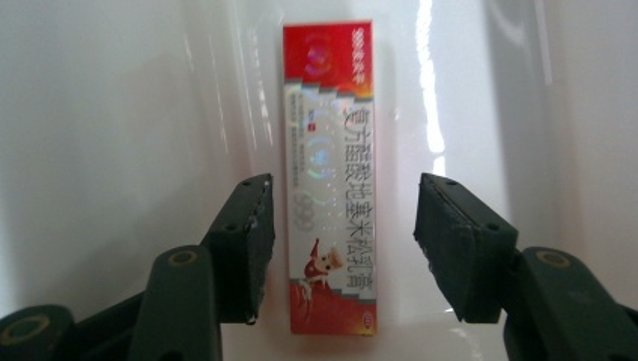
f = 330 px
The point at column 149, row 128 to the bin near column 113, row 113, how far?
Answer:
Approx. 2.3 centimeters
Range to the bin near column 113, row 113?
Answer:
Approx. 18.1 centimeters
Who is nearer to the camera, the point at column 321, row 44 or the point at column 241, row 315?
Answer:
The point at column 241, row 315
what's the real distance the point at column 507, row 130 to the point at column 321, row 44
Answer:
Approx. 10.3 centimeters
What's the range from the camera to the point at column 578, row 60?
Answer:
Approx. 15.9 centimeters
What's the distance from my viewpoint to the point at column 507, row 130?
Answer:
Approx. 16.5 centimeters
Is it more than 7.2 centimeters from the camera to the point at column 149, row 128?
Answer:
Yes
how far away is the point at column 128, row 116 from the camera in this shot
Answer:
Approx. 18.0 centimeters
